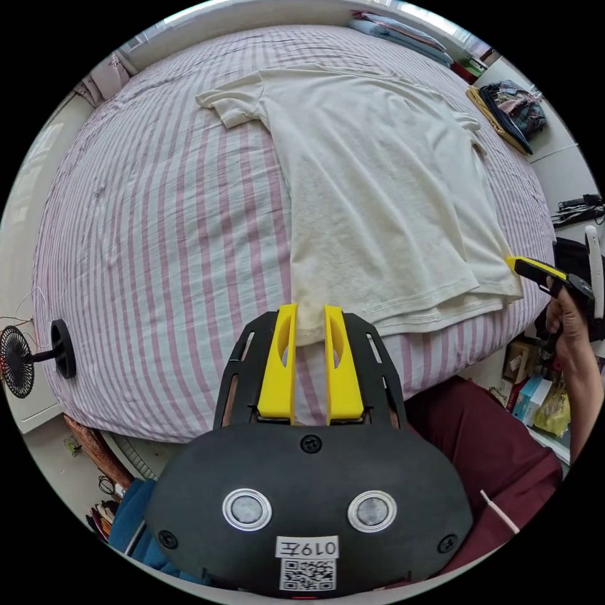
Please report the distance between the lens and the spot at pixel (408, 287). No need to be exact. Answer in a sentence. Answer: Looking through the camera, the spot at pixel (408, 287) is about 24 cm away.
Please report the distance between the lens and the spot at pixel (462, 352). No need to be exact. Answer in a sentence. Answer: Looking through the camera, the spot at pixel (462, 352) is about 25 cm away.
Please report the distance between the lens and the spot at pixel (184, 374). No need to be exact. Answer in a sentence. Answer: Looking through the camera, the spot at pixel (184, 374) is about 24 cm away.
Please report the distance between the lens and the spot at pixel (429, 350). No need to be exact. Answer in a sentence. Answer: Looking through the camera, the spot at pixel (429, 350) is about 25 cm away.
Please report the distance between the lens and the spot at pixel (210, 230). No need to be exact. Answer in a sentence. Answer: Looking through the camera, the spot at pixel (210, 230) is about 23 cm away.
